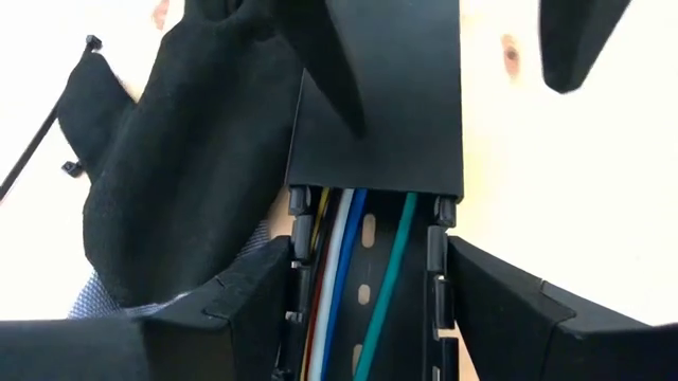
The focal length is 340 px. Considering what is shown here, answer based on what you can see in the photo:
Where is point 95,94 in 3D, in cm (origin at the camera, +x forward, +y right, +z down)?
(16.3, -11.8, -4.8)

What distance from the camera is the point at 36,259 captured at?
0.148 metres

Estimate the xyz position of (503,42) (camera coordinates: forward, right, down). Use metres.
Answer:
(0.167, 0.079, -0.074)

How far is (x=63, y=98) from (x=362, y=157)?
0.164 meters

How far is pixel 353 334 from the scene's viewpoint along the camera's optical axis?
3.85 inches

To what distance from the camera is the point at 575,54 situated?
78 mm

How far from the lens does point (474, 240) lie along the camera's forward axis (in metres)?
0.137

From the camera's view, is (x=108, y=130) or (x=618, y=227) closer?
(x=618, y=227)

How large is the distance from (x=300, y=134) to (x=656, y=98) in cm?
16.2

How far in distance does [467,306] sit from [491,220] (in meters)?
0.061

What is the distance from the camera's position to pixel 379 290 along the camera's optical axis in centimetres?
10.0

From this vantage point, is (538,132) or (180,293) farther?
(538,132)

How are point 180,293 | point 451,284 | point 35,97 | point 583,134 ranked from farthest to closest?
point 35,97
point 583,134
point 180,293
point 451,284

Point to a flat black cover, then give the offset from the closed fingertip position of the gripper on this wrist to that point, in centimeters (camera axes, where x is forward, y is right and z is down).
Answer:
[376, 115], offset (-1.3, 0.0, -4.1)

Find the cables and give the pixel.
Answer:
(338, 237)

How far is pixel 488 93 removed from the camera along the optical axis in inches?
6.24

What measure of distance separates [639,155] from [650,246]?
3.9cm

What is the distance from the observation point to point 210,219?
134 mm

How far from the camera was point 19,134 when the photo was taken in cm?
17.0
